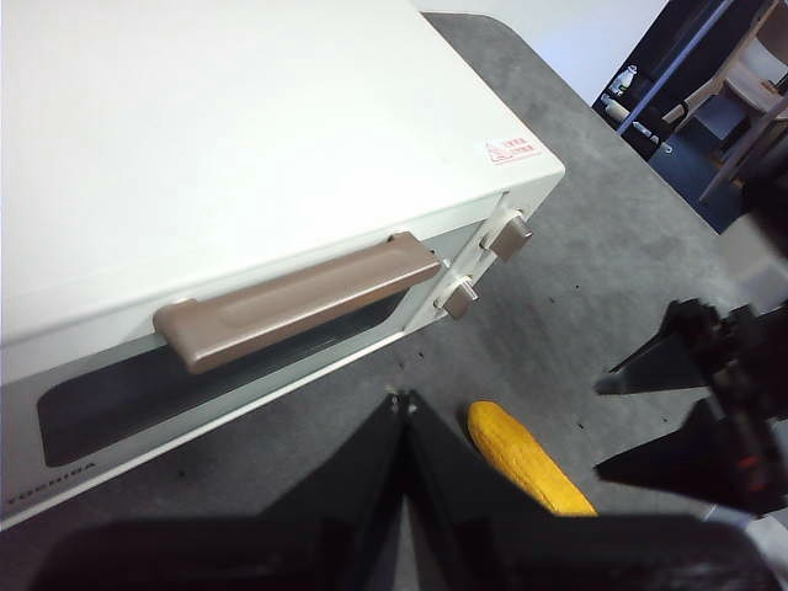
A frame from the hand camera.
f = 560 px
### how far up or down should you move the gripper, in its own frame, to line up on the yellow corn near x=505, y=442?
Down by 18.7 cm

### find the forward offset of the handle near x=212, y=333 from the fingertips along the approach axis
About 7.8 cm

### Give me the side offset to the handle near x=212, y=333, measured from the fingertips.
Left by 7.2 cm

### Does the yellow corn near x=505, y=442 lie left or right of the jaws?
Right

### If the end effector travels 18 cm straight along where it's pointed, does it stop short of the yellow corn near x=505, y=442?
Yes

